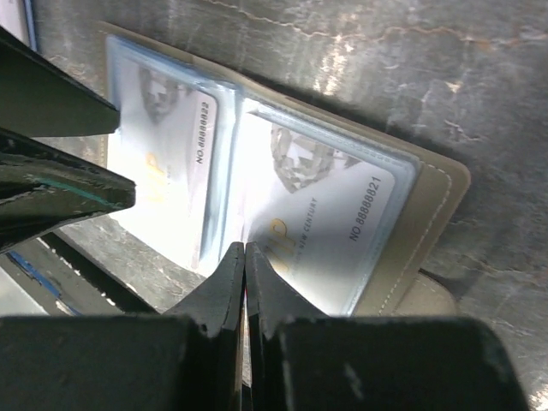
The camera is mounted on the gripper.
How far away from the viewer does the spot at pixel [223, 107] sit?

135 millimeters.

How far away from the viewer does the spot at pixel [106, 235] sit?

236 millimeters.

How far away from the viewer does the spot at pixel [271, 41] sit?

119 millimeters.

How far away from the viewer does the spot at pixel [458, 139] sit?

103 millimeters.

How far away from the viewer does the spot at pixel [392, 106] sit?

108 millimeters.

